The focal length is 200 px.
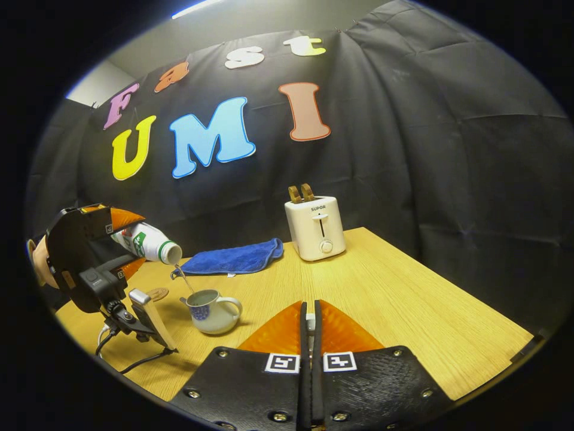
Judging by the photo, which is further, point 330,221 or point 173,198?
point 173,198

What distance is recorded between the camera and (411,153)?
51.4 centimetres

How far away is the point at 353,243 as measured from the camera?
56.9cm

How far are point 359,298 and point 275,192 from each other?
551 mm

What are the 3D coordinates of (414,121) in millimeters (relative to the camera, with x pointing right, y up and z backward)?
(421, 373, -468)

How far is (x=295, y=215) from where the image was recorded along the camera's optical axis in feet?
1.613

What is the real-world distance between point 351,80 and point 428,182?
0.640 meters

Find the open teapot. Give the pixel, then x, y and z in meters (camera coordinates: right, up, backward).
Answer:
(212, 309), at (-0.114, -0.155, -0.235)

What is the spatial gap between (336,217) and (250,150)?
46.0 centimetres

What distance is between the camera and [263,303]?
0.329m

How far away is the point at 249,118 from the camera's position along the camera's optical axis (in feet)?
2.245

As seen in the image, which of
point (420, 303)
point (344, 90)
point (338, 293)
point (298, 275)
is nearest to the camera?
point (420, 303)

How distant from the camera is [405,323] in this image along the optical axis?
17.8 centimetres

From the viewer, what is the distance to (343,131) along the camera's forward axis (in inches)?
27.78

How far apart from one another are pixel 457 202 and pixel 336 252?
409 mm

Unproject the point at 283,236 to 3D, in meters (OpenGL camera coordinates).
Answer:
(-0.016, -0.093, -0.759)

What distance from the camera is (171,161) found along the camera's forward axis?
2.301 feet

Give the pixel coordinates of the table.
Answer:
(399,305)
